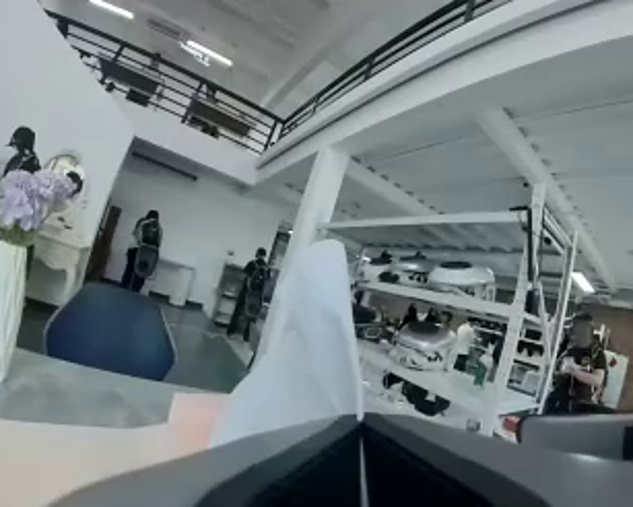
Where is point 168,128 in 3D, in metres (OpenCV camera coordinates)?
(-2.268, -1.892, 4.418)

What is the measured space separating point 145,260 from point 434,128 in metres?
3.645

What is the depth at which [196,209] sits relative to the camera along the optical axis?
208.17 inches

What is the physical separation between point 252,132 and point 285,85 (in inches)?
66.31

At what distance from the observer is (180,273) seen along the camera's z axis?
5.163 m

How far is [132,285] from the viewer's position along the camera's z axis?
404.1cm

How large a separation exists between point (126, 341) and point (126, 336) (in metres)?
0.015

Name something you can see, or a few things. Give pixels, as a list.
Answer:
- paper (302, 349)

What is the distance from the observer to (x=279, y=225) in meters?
5.993

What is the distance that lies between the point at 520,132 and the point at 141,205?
5.302m

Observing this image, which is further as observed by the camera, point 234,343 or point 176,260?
point 176,260

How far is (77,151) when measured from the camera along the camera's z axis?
2.688 meters

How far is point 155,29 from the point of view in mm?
6167

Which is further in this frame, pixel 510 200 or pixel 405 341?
pixel 510 200

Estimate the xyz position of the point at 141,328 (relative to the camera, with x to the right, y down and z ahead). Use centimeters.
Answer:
(-63.7, 26.5, 104.6)

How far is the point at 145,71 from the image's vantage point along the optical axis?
4.557 m

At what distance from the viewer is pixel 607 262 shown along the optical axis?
3.601 meters
